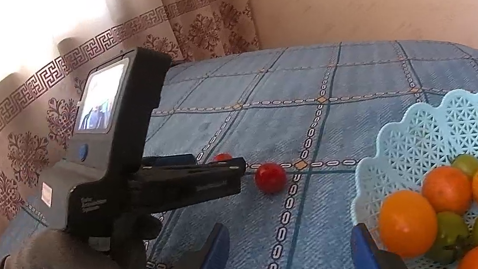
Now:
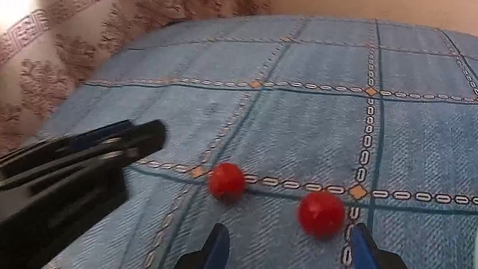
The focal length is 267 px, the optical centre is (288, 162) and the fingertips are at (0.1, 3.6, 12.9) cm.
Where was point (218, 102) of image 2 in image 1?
[209, 121]
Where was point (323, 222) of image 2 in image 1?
[268, 180]
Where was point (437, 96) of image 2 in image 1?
[375, 94]
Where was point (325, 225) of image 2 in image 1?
[270, 182]
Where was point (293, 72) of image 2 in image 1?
[265, 94]
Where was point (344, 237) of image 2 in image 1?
[288, 192]
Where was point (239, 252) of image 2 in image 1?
[218, 209]
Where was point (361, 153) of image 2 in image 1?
[306, 140]
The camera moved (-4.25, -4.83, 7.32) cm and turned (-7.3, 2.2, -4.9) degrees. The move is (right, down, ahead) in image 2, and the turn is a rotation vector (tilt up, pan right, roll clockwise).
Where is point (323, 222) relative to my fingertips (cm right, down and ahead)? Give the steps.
Same point in image 1: (268, 180)
Lens distortion: small
With the camera's turn undone = (268, 180) rotated by (7.3, -2.2, 4.9) degrees = (258, 144)
Disparity in y = 144 - 222 = -78 px
Pixels from centre = 144 - 162 = -18 px
Depth = (focal length * move down - pixels from centre * move ahead) / disparity = (267 * (-4.83) - (-18) * 7.32) / (-78) = (-1289.61 - (-131.76)) / (-78) = -1157.85 / (-78) = 14.8 cm
Right of the camera = (x - centre x) * depth / focal length = (323 - 288) * 14.8 / 267 = 1.9 cm
Down from the camera = (y - centre y) * depth / focal length = (222 - 162) * 14.8 / 267 = 3.3 cm
Offset = (right, down, depth) - fingertips = (1.9, 3.3, 14.8) - (0.1, 3.6, 12.9) = (1.8, -0.3, 1.9) cm
Between the fingers? no
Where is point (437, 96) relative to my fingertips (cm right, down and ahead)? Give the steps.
Same point in image 1: (375, 94)
Lens distortion: too large to triangulate
Estimated depth: about 21.8 cm
Right of the camera: about 14.0 cm
Down from the camera: about -6.2 cm
Offset = (right, down, depth) - fingertips = (14.0, -6.2, 21.8) - (0.1, 3.6, 12.9) = (13.9, -9.8, 8.9) cm
Between the fingers? no
